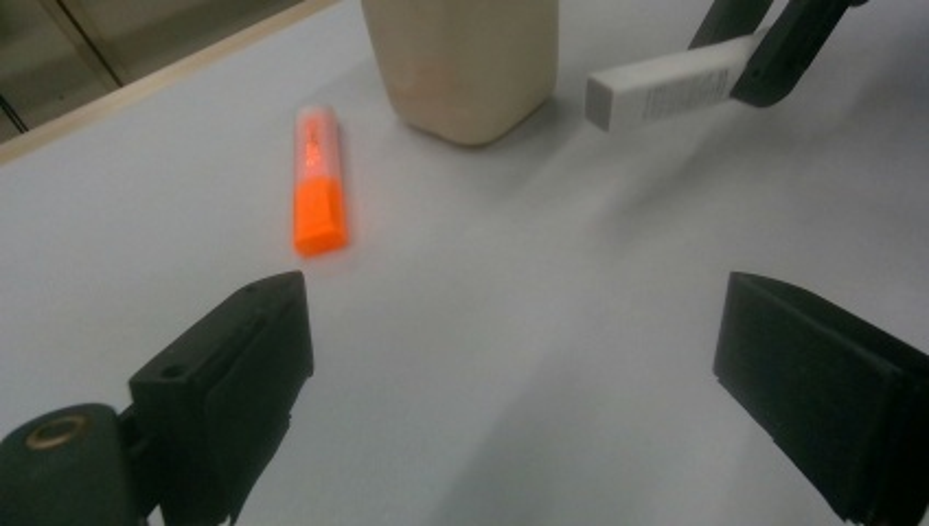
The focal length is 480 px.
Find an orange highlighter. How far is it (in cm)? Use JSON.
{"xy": [320, 233], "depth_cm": 21.7}
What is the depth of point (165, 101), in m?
0.35
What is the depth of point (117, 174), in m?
0.30
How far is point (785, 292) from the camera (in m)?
0.08
